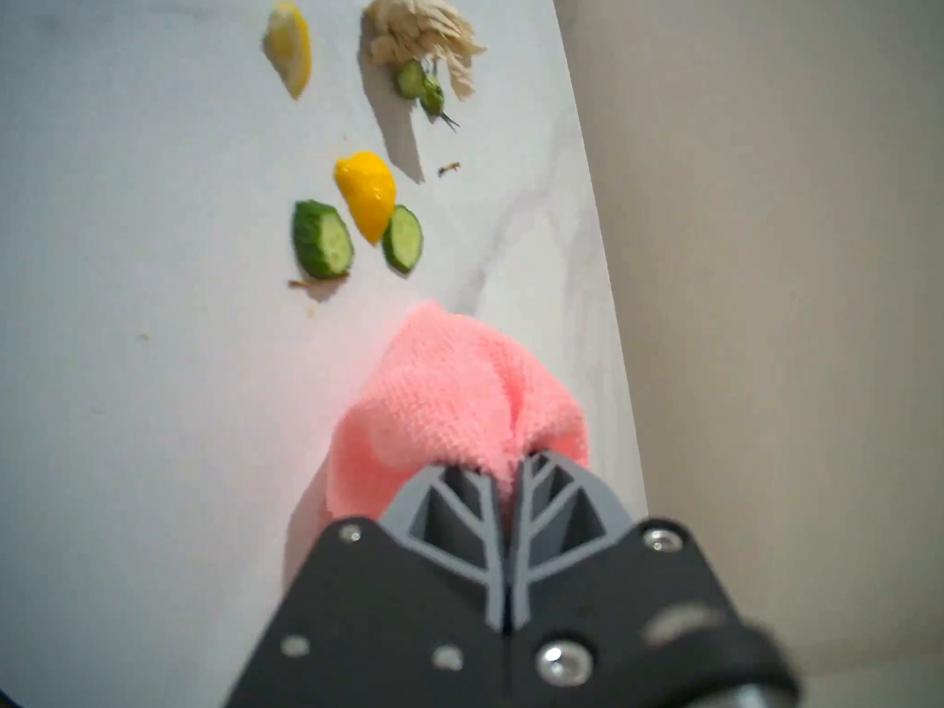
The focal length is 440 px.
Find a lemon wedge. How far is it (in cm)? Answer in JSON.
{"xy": [287, 34], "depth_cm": 14.8}
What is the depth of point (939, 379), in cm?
73.2
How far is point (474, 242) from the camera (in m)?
0.284
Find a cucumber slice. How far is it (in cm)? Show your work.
Pixel: (324, 247)
Opposite edges: (313, 200), (331, 277)
Size in the image = √((331 − 313)² + (277 − 200)²) = 79 px
Real size ≈ 2.8 cm
Distance from the camera = focal length × real size / size in the image = 440 × 2.8 / 79 = 15.6 cm
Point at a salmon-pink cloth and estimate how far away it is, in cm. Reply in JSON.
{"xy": [457, 394], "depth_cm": 10.8}
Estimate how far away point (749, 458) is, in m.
0.888
